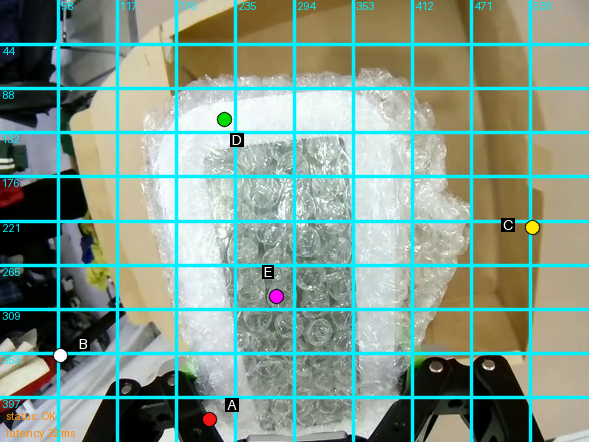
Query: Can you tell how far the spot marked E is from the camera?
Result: Around 10 centimetres.
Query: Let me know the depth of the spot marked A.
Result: I'd say 8 centimetres.
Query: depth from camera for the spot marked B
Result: 116 centimetres, roughly.
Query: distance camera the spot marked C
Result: 15 centimetres, roughly.
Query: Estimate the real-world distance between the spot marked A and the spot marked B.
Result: Roughly 158 centimetres in a straight line.
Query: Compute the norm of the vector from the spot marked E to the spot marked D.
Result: About 5 centimetres, straight-line.
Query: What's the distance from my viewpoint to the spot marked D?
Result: Its depth is about 9 centimetres.
